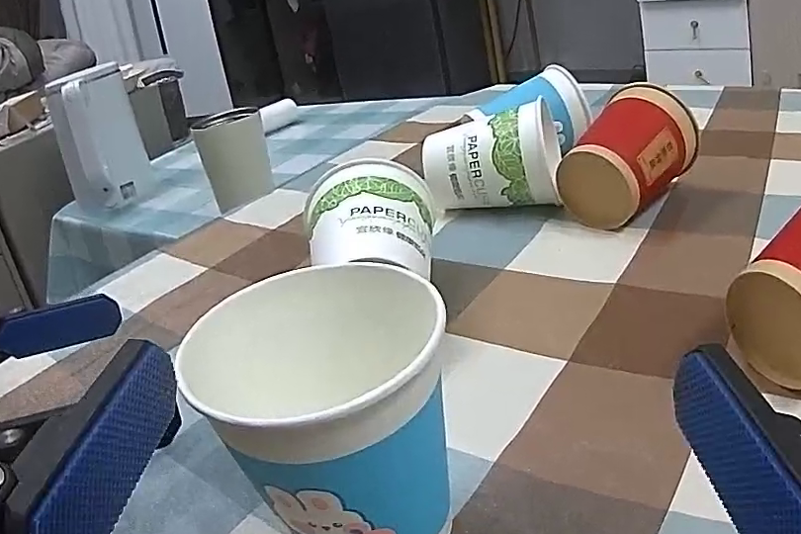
Pulled directly away from the camera, would the white kettle lead the way ahead of the blue-and-white paper cup near (x=316, y=371)? yes
Suppose someone stood far beyond both objects, looking straight back toward the camera. Which would be farther from them, the white kettle or the red cup near (x=641, y=143)? the red cup
To spot the red cup near (x=641, y=143) near the end of an edge-to-edge sweep of the photo, should the sweep begin at the right or left edge? left
Scanning the image from right to left, is the red cup near (x=641, y=143) passed before the blue-and-white paper cup near (x=316, y=371)? yes
Which way should I slide the picture under the crop box to centre the white kettle, right or left? right
If the blue-and-white paper cup near (x=316, y=371) slid into the white kettle, which way would the white kettle get knocked from the camera's view, right or left? left
